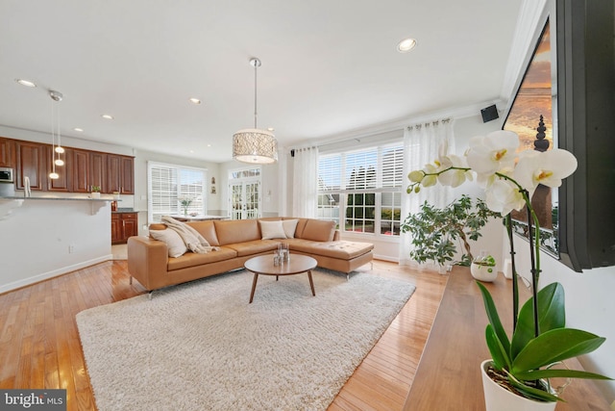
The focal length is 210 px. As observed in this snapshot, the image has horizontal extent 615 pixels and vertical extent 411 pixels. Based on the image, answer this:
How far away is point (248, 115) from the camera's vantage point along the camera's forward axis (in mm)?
3627

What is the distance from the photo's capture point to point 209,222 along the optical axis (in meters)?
3.59

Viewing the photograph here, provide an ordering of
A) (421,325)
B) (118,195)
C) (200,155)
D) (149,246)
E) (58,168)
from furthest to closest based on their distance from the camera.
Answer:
(200,155), (118,195), (58,168), (149,246), (421,325)

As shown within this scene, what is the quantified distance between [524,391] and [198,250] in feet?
10.3

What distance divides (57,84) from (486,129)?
227 inches

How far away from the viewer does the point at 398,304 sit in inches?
93.1

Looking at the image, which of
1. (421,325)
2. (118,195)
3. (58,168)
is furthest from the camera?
(118,195)

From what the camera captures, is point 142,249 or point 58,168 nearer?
point 142,249

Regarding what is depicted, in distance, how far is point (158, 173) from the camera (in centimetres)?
641

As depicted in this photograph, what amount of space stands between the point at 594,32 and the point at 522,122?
76cm

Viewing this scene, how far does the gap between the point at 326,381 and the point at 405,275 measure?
2.41 m

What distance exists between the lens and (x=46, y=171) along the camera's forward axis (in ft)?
14.9

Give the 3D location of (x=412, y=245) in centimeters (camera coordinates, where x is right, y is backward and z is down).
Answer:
(182, -370, 70)

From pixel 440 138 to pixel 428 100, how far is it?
0.69 metres

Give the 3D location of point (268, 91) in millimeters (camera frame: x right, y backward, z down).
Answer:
(-512, -2816, -1491)

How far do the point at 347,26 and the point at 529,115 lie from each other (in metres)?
1.50

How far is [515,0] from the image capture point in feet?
5.08

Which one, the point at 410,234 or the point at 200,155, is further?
the point at 200,155

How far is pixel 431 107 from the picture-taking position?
3271 mm

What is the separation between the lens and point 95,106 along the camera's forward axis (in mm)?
3270

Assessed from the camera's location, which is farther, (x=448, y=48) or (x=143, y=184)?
(x=143, y=184)

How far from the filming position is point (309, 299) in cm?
244

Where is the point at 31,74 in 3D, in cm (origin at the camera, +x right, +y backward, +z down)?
(-313, -243, -148)
